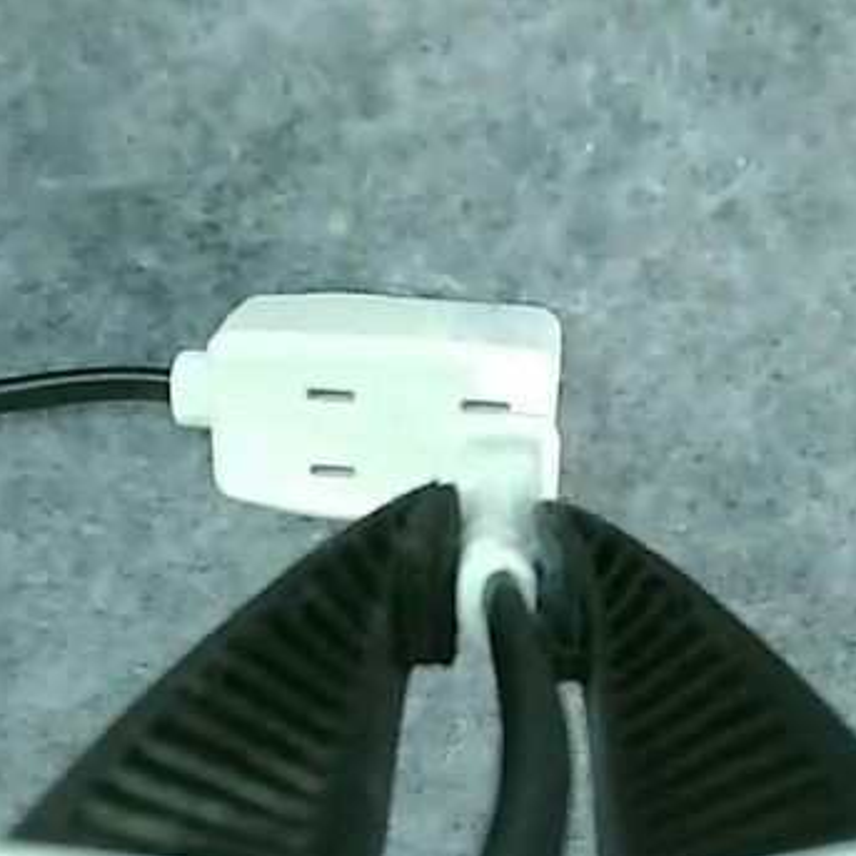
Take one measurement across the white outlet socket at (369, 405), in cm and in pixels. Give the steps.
Real size ≈ 5.6 cm
Edge pixels: (170, 405), (557, 405)
Apparent size = 557 - 170 = 387 px
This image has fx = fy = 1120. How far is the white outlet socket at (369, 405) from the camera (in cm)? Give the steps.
Distance from the camera = focal length × real size / apparent size = 1120 × 5.6 / 387 = 16.2 cm
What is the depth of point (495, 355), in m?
0.151
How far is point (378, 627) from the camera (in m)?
0.105
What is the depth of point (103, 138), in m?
0.157
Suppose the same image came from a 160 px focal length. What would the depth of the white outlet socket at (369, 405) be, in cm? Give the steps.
Distance from the camera = focal length × real size / apparent size = 160 × 5.6 / 387 = 2.3 cm
